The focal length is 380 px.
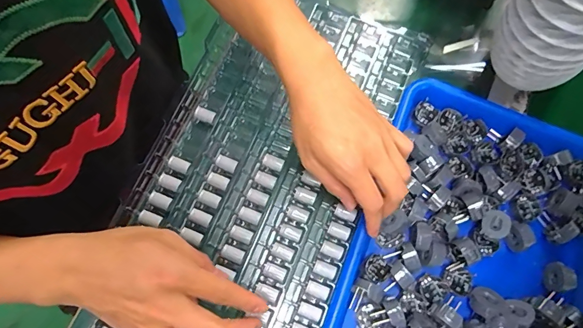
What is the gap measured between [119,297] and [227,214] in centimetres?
12.7

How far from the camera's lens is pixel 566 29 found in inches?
10.74

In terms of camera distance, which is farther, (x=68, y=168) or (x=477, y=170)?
(x=477, y=170)

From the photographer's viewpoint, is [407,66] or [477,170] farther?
[407,66]

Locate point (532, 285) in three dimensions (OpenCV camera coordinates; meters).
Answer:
(0.241, 0.121, 0.378)

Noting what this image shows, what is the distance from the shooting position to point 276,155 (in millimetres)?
388

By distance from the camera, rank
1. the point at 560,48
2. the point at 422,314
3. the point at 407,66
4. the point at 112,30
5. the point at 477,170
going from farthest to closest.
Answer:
1. the point at 407,66
2. the point at 477,170
3. the point at 422,314
4. the point at 560,48
5. the point at 112,30

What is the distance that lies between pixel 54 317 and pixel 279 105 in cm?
100.7

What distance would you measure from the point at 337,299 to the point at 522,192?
225 mm

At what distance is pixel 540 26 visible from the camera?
28.6 cm

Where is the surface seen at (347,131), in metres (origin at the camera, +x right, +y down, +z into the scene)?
(0.044, -0.026, 0.303)

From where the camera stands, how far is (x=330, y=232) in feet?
1.21

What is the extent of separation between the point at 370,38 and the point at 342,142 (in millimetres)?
200

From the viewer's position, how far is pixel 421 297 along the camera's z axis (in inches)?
13.77

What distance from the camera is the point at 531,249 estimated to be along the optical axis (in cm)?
38.6

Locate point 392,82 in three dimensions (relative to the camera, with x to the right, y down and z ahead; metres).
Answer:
(0.113, -0.090, 0.426)

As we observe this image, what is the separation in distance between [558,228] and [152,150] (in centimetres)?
41.7

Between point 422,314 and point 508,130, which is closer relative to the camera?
point 422,314

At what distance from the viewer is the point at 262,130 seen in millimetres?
399

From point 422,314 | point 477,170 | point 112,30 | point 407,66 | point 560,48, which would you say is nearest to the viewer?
point 112,30

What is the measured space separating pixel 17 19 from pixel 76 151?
115mm

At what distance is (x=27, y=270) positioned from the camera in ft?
0.87

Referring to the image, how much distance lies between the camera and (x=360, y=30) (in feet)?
1.46
